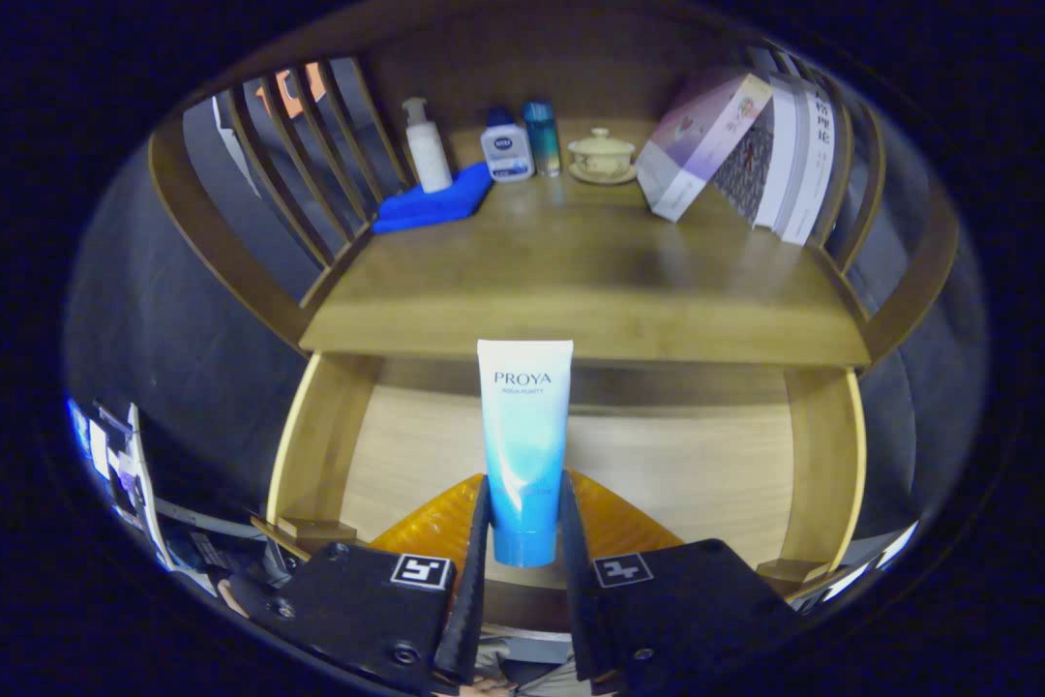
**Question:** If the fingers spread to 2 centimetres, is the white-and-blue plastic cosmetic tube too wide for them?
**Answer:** Yes

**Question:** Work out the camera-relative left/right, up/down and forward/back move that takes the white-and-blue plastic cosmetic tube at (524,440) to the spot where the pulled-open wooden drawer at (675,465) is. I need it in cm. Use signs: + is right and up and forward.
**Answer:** 13.7, -7.8, 12.7

